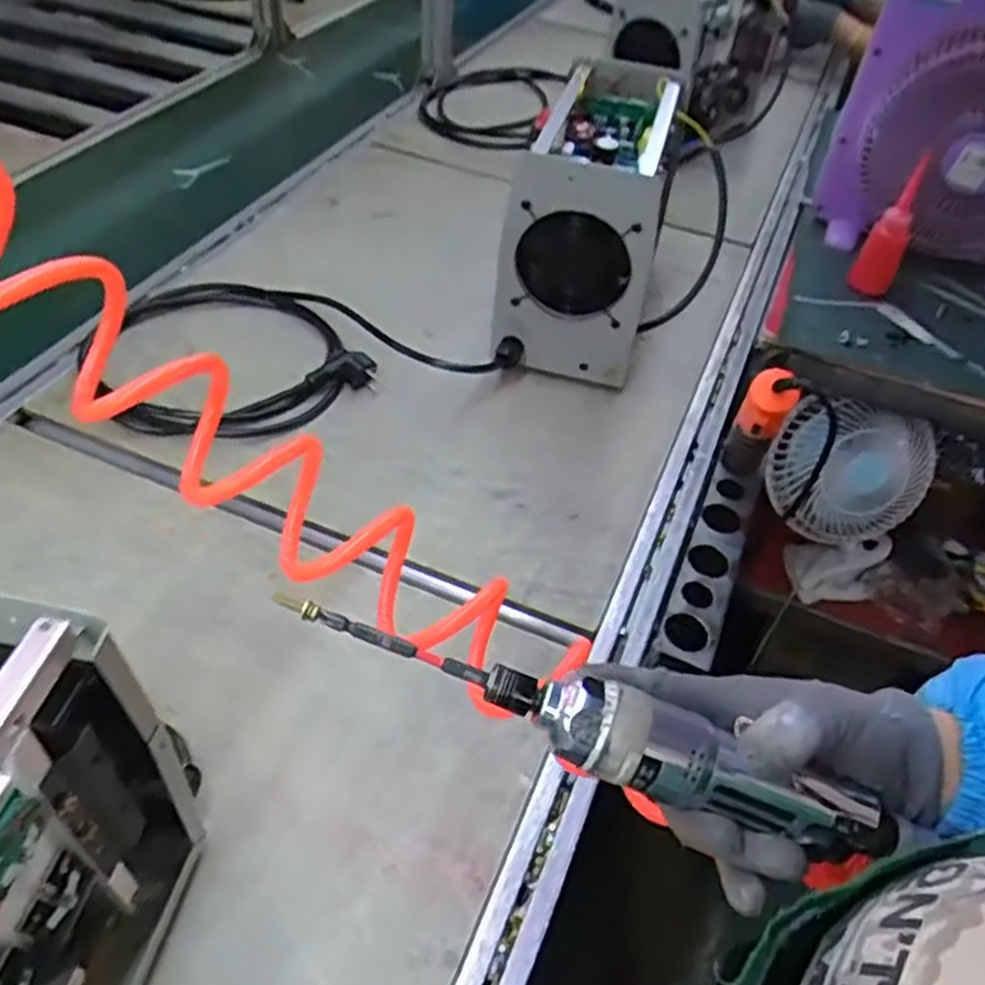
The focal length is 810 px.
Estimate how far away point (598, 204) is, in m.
0.80
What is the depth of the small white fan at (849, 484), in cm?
102.3
